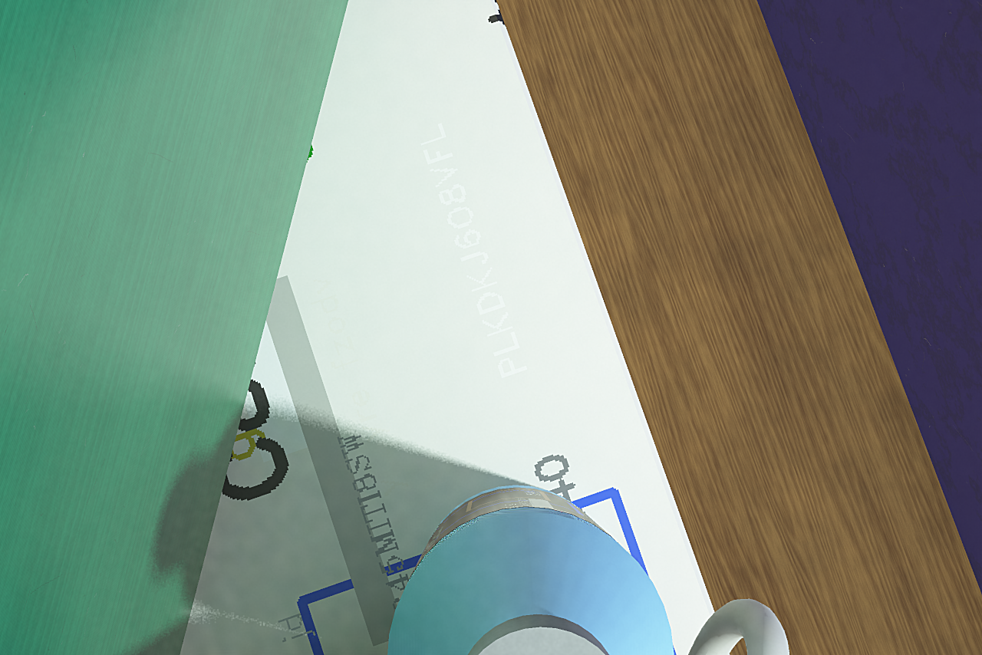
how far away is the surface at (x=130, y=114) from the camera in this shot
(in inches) 8.0
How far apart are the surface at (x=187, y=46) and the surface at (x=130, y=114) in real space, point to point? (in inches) 1.1
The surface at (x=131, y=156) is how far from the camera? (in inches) 8.2
